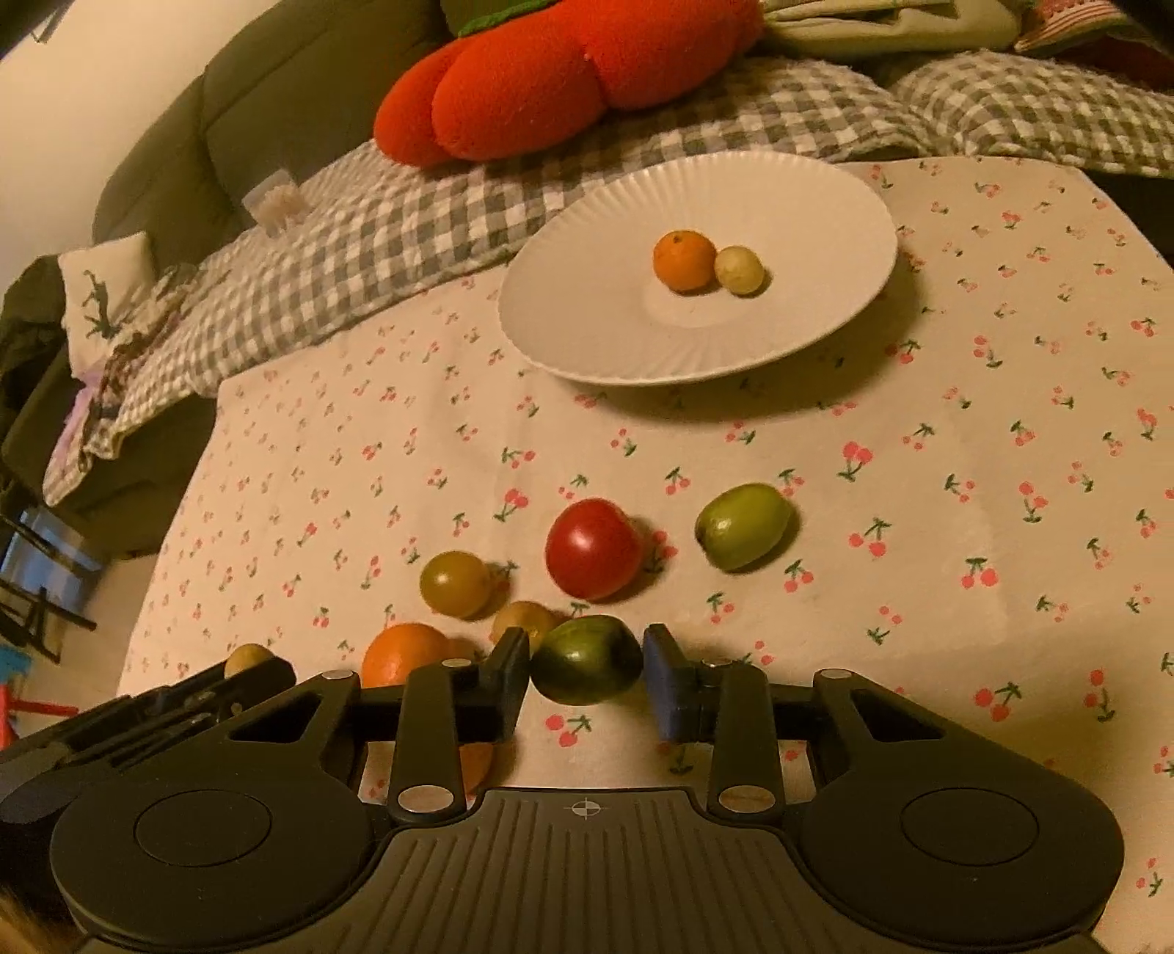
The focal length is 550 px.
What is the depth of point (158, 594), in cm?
36.2
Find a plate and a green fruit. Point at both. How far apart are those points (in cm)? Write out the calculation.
Plate: at (585, 310), depth ≈ 28.6 cm
Green fruit: at (588, 657), depth ≈ 12.9 cm
Gap in the image plane ≈ 14.4 cm
Depth gap = 28.6 - 12.9 = 15.7 cm
Total distance = √(gap in the image plane² + depth gap²) = √(14.4² + 15.7²) = 21.3 cm
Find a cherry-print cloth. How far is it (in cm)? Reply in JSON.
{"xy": [972, 452], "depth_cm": 18.0}
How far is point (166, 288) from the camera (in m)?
0.767
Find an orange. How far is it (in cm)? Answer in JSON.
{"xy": [682, 256], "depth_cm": 26.6}
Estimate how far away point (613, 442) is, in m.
0.253
